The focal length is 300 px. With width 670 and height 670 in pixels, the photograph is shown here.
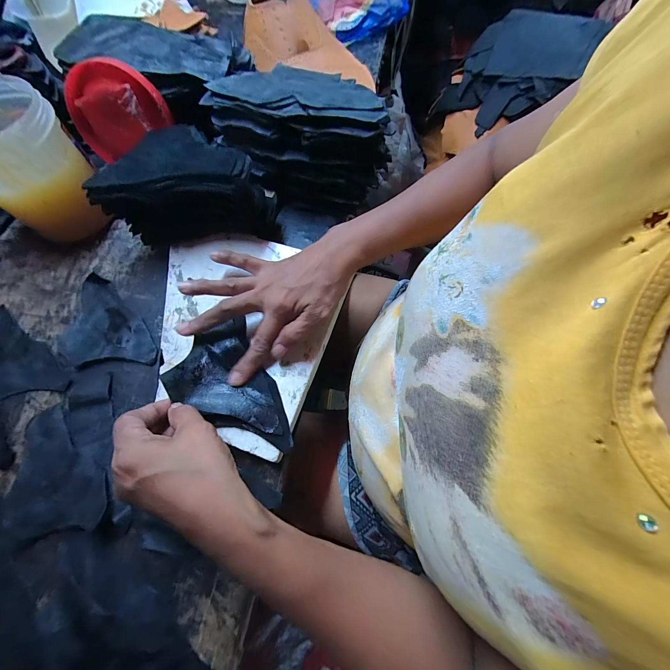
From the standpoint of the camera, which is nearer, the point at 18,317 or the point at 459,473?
the point at 459,473

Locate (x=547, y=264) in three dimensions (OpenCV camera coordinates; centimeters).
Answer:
(9.8, -3.2, 13.7)

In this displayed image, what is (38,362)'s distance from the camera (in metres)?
0.321

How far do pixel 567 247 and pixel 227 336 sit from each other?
0.271 m

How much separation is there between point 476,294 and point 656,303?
66 millimetres

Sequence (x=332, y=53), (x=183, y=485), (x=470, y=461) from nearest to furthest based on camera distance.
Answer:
(x=470, y=461)
(x=183, y=485)
(x=332, y=53)

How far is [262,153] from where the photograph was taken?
34.7 cm

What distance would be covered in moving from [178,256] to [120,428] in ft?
0.695

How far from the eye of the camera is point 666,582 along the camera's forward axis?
0.323 feet

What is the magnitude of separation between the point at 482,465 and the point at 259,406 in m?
0.192

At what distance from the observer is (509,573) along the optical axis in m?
0.125

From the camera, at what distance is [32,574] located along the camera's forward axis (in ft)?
0.804

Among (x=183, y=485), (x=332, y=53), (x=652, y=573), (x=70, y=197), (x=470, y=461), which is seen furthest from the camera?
(x=332, y=53)

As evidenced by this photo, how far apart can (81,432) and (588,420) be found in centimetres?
39.5

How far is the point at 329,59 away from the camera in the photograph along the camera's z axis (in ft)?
1.649

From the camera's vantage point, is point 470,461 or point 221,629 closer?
point 470,461

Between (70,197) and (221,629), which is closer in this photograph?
(221,629)

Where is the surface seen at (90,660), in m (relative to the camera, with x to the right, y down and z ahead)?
(-0.185, 0.246, 0.224)

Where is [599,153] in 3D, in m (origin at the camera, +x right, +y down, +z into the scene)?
(0.111, -0.076, 0.125)

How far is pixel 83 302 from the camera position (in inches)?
13.77

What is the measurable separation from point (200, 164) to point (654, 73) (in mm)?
320

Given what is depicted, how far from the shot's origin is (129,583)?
0.243 metres

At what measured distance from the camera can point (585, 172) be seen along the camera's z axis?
12.8 cm
